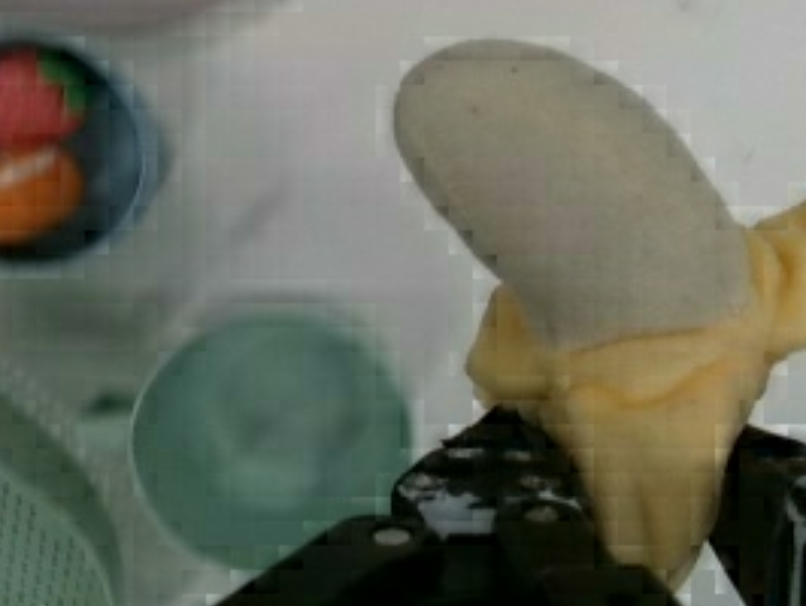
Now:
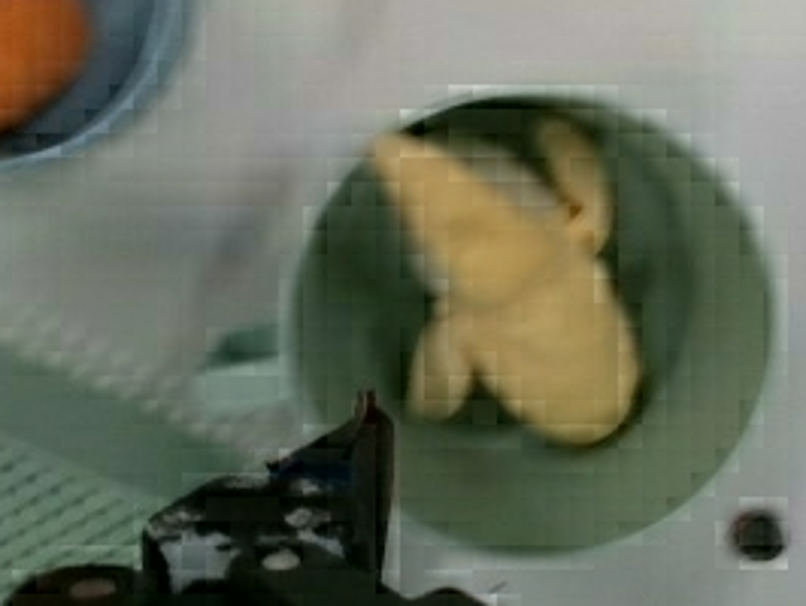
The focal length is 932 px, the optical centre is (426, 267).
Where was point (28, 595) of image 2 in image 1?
on the gripper
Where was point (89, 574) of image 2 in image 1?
on the gripper
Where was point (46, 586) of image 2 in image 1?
on the gripper
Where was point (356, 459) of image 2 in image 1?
on the gripper
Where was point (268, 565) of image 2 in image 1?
on the gripper
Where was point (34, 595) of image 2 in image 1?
on the gripper
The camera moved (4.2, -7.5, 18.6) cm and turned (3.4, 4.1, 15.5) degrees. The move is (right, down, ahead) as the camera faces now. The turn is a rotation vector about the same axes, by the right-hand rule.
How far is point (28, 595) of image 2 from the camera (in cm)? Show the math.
Match in image 1: it moves with the camera, so can't triangulate
Depth by eye ≈ 9.5 cm
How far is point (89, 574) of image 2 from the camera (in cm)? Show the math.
Match in image 1: it moves with the camera, so can't triangulate
Depth by eye ≈ 9.7 cm
